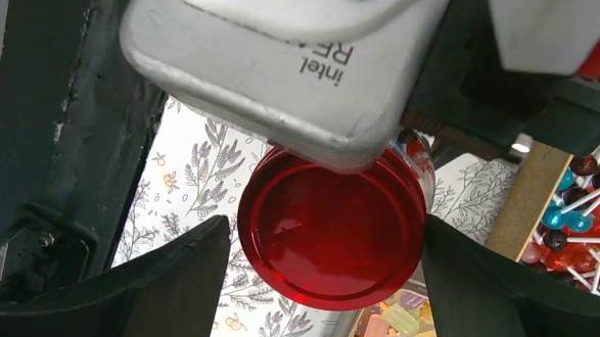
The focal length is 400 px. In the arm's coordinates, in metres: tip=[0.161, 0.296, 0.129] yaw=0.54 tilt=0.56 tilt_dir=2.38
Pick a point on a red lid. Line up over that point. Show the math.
Red lid: at (332, 239)
Going straight down, the gripper lands at: (323, 224)
Gap right in the picture ≈ 0.006 m
Gap up in the picture ≈ 0.004 m
Picture right, in the arm's axes = (cos(yaw), sin(yaw)) = (cos(0.54), sin(0.54)) = (0.858, 0.514)
Picture up, in the arm's axes = (-sin(yaw), cos(yaw)) = (-0.514, 0.858)
Move = gap right · picture right + gap up · picture up = 0.006 · (0.858, 0.514) + 0.004 · (-0.514, 0.858) = (0.003, 0.007) m
Target = tip + move = (0.161, 0.296) + (0.003, 0.007) = (0.164, 0.303) m
Length of the move = √(0.003² + 0.007²) = 0.008 m
Lined up before moving (within 0.02 m)? 0.008 < 0.02, so yes
